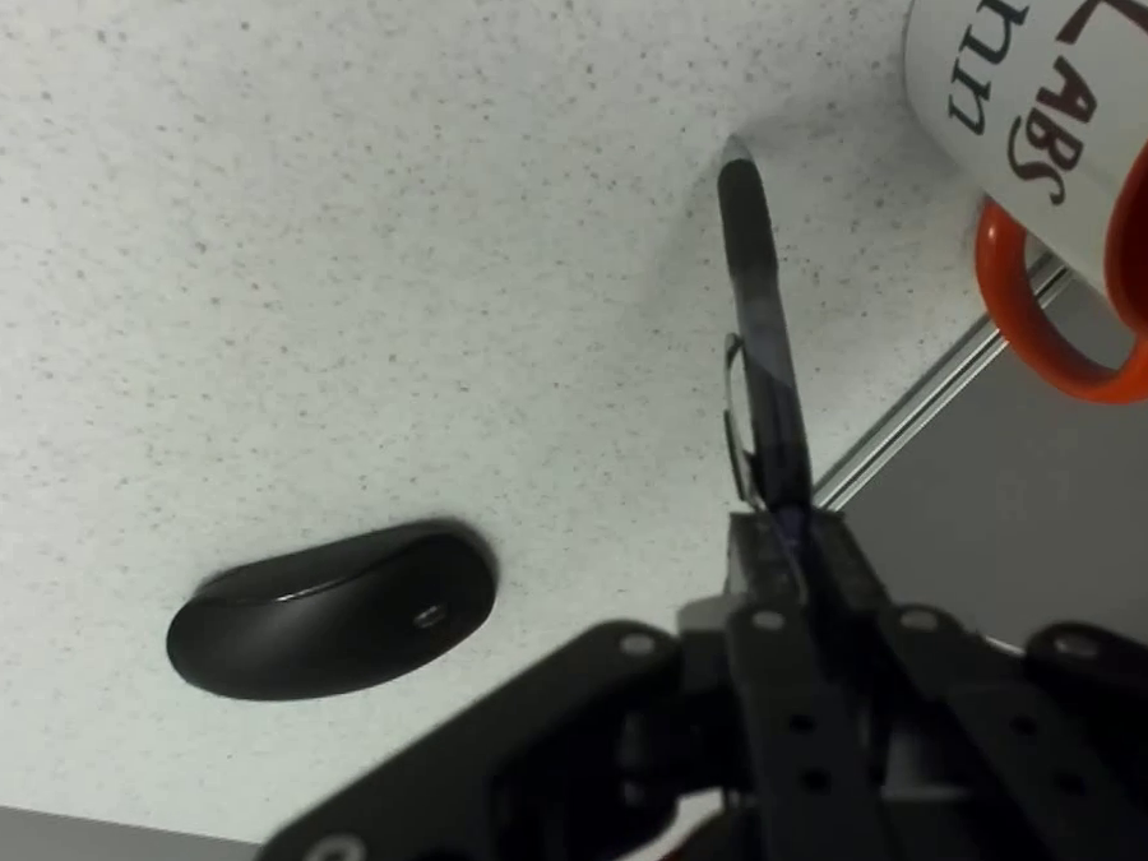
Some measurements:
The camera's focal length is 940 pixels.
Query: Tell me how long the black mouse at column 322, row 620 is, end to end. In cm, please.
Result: 11.5 cm.
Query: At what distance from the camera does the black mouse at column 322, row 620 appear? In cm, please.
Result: 32.2 cm.
